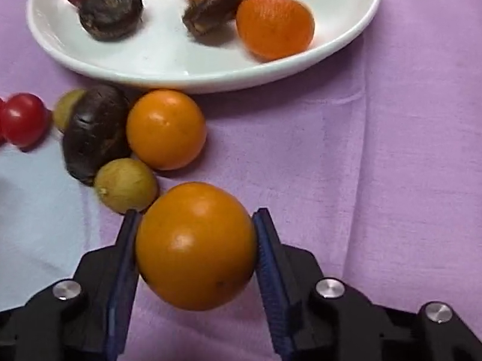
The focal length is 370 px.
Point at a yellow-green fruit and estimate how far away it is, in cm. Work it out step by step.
Position in the image: (125, 185)
Endpoints: (94, 190), (158, 181)
Span in pixels = sqrt((158 - 94)^2 + (190 - 181)^2) = 65 px
Actual span ≈ 2.8 cm
Distance from the camera = focal length * actual span / span in pixels = 370 * 2.8 / 65 = 15.9 cm
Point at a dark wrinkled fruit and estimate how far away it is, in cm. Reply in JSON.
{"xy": [97, 131], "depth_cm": 15.8}
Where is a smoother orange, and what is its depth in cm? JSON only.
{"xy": [196, 246], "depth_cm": 9.6}
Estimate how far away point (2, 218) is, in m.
0.171
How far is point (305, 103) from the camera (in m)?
0.193
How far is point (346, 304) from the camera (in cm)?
7.1
